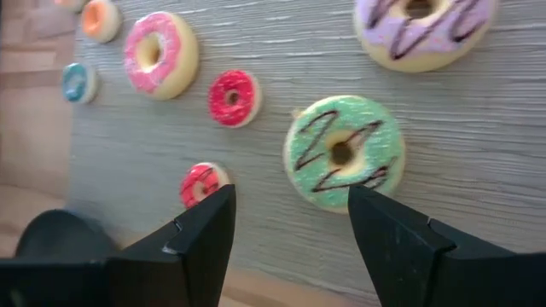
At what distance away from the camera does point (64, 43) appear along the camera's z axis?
1.208 ft

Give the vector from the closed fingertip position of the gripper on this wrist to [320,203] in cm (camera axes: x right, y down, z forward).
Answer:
(2.4, 1.7, 9.4)

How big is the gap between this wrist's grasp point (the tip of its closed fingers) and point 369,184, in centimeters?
9.9

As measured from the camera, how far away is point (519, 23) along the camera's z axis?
0.589 feet

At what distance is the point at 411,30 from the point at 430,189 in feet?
0.36

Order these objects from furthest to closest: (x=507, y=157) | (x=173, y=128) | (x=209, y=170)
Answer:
(x=173, y=128)
(x=209, y=170)
(x=507, y=157)

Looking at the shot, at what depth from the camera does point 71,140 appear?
1.167 ft

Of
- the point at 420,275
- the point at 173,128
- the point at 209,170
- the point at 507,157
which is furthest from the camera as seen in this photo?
the point at 173,128

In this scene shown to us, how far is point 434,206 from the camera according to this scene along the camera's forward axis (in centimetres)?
19.6

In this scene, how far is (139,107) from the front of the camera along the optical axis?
309 millimetres

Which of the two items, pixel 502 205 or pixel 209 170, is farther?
pixel 209 170

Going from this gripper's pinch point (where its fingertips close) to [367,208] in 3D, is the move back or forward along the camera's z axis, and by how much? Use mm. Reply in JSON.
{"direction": "back", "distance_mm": 19}

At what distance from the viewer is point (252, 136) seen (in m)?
0.25

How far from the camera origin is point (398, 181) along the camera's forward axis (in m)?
0.19

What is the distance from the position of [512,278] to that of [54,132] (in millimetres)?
470

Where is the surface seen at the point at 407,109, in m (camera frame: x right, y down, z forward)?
(0.099, -0.033, 0.204)

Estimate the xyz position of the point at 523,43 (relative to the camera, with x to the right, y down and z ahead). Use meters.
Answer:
(0.162, -0.071, 0.179)

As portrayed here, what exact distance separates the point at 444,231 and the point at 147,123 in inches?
11.80

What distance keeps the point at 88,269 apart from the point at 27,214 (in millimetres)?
489

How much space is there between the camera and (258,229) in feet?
0.81

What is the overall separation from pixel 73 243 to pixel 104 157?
111 mm

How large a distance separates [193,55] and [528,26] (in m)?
0.26

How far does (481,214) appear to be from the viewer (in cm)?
18.5

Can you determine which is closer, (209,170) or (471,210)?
(471,210)

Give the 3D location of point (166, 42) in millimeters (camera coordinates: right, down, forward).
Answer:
(-102, -108, 267)

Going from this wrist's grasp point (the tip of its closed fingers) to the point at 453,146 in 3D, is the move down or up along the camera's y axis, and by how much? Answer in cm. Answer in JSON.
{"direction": "up", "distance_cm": 2.4}
